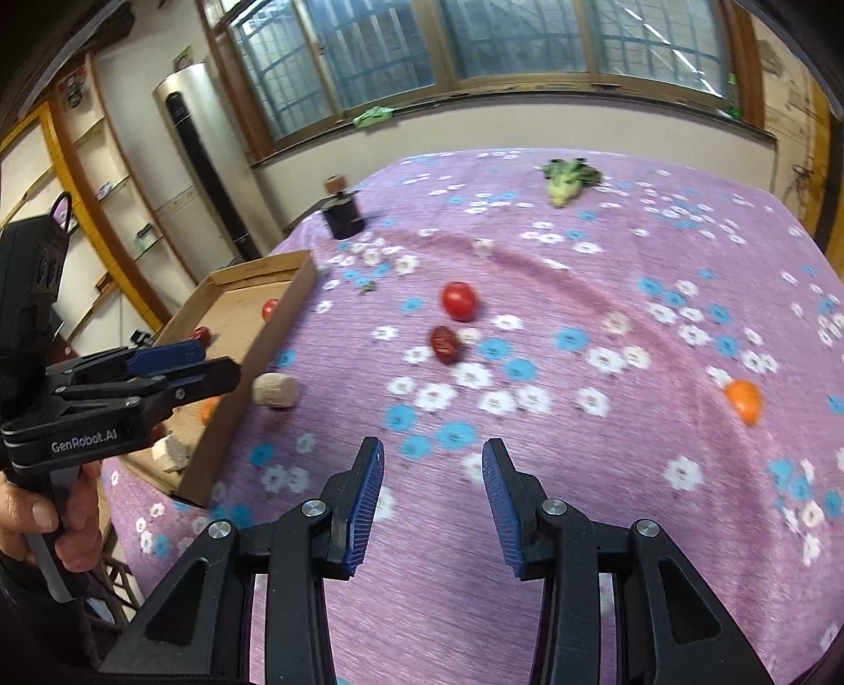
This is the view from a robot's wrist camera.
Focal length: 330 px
Input: To shove the purple flowered cloth seen at 675,281 toward the middle of the image, which side of it do you press on, left or right?
A: right B: left
Output: A
Input: On a centred gripper, which side is a bumper pad against the purple flowered cloth seen at 675,281 least needed, right or left?
A: left B: right
Output: A
